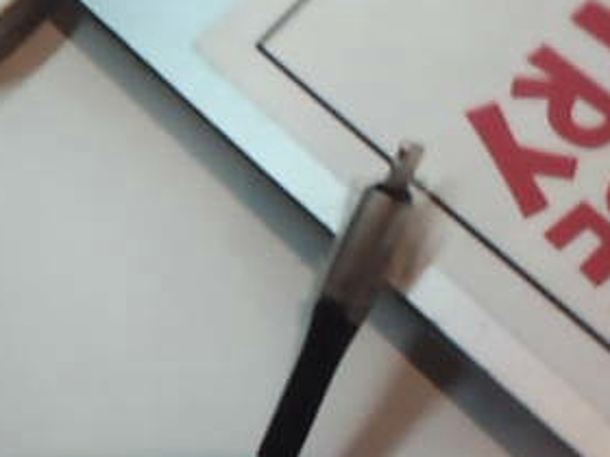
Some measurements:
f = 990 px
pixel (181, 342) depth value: 172mm
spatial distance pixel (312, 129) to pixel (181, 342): 45mm
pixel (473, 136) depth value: 150mm
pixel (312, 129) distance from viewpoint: 155mm
